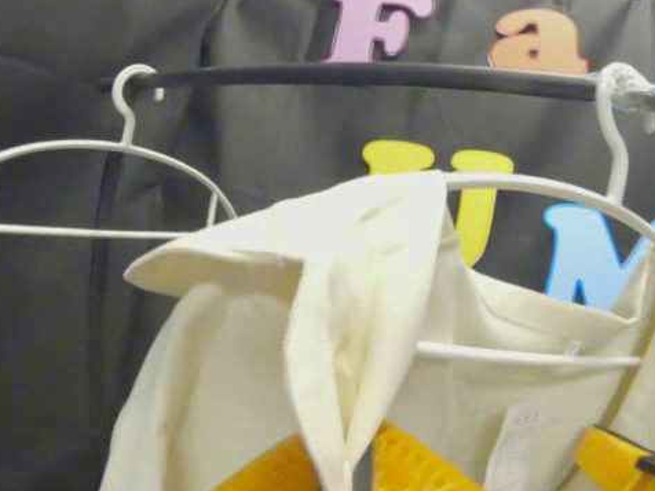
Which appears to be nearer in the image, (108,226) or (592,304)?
(108,226)

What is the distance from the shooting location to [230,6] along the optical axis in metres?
1.147

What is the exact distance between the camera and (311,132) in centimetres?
100.6

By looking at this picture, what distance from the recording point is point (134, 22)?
923 millimetres

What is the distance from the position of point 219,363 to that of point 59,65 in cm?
96.5

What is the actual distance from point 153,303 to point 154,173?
1.242 feet

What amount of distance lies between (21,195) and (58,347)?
0.416 metres

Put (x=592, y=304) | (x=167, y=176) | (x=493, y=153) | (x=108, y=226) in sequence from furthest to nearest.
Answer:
(x=167, y=176) > (x=493, y=153) > (x=592, y=304) > (x=108, y=226)

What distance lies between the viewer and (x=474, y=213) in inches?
34.31

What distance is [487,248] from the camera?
2.840 feet

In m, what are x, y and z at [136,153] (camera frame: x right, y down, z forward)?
(-0.216, -0.114, 0.454)

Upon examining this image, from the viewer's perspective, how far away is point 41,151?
0.815 meters

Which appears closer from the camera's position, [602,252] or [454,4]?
[602,252]

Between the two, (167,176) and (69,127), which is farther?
(167,176)

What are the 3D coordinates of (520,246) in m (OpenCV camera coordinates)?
(0.396, 0.010, 0.843)

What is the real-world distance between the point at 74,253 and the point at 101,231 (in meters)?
0.638

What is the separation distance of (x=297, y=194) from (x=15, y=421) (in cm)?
96.5

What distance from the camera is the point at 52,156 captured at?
84.1 centimetres

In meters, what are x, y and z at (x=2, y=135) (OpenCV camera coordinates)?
(-0.677, -0.235, 0.699)

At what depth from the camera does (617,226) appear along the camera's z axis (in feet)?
2.506

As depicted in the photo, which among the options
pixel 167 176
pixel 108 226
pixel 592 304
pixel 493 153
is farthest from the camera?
pixel 167 176

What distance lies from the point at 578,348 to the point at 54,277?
1029 mm

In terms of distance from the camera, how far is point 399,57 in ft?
3.225
